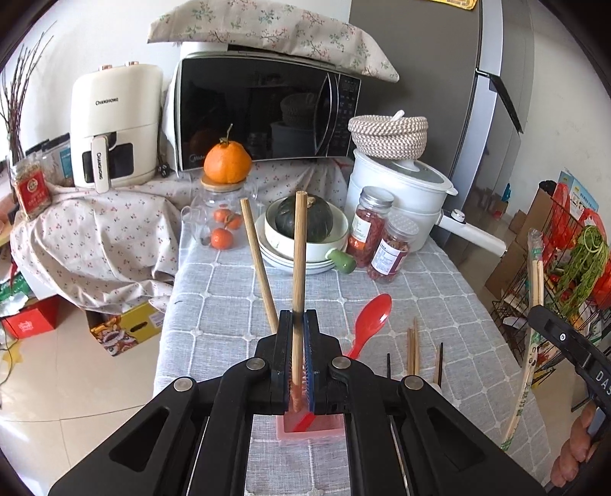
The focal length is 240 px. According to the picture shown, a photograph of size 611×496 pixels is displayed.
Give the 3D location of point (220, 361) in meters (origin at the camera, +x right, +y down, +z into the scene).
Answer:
(-0.099, 0.132, 0.264)

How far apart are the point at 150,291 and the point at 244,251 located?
300 mm

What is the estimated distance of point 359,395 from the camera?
0.06 m

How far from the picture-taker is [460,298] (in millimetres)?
408

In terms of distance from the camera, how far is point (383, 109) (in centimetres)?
65.0

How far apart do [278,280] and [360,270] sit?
0.531 feet

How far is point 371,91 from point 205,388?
90.9cm

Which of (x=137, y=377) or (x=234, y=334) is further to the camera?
(x=137, y=377)

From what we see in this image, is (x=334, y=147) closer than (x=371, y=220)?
No

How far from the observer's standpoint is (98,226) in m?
0.35

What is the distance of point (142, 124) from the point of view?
1.172 ft

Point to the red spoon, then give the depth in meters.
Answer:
(372, 320), 0.190 meters

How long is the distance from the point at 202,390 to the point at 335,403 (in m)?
0.04

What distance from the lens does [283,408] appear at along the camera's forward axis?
0.06 meters

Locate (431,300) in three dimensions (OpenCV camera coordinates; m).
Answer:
(0.257, 0.083, 0.398)

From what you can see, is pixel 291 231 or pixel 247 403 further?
pixel 291 231

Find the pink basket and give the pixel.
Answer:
(312, 428)

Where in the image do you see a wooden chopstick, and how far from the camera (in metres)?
(298, 267), 0.134 metres

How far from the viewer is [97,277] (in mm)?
382

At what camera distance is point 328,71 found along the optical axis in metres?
0.43
